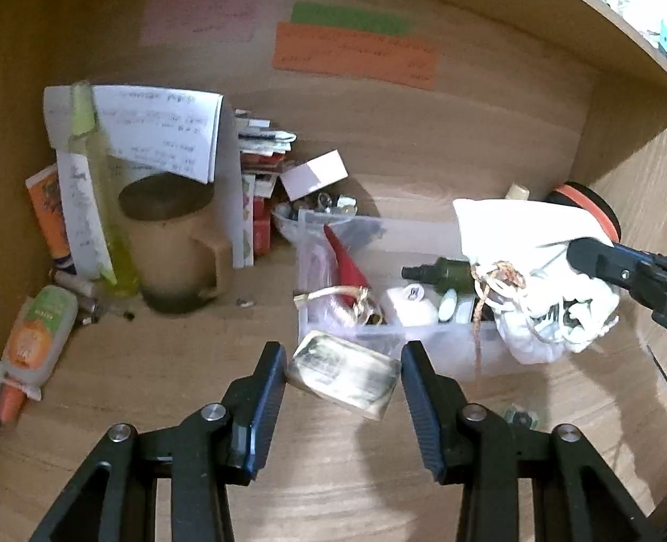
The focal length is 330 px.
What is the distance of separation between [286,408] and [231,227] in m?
0.196

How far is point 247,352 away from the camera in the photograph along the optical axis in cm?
26.7

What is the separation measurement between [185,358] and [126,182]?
17.4 centimetres

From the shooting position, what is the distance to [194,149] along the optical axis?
216 millimetres

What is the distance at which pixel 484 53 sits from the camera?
34.6 cm

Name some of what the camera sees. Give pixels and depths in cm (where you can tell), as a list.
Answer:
- dark green spray bottle (443,271): 33.5 cm
- clear plastic rectangular container (457,350)
- white cloth drawstring pouch (531,254): 15.1 cm
- dark lid (166,197): 24.1 cm
- wooden tabletop (185,382): 23.2 cm
- worn silvery-gold lid (345,376): 11.3 cm

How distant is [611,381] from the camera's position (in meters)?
0.258

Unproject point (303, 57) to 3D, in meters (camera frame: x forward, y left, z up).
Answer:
(0.336, 0.039, 0.258)

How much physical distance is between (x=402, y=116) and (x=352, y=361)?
1.242 feet

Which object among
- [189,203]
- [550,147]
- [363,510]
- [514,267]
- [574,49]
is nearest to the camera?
[514,267]

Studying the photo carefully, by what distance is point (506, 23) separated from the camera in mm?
306

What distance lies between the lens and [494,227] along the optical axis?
0.545 feet

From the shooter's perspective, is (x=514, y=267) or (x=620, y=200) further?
(x=620, y=200)

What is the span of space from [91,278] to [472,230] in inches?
14.36

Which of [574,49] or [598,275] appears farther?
[574,49]

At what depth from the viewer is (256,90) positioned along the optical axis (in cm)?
35.2

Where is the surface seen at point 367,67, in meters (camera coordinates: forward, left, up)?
(0.352, -0.041, 0.255)

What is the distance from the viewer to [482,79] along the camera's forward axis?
1.215ft
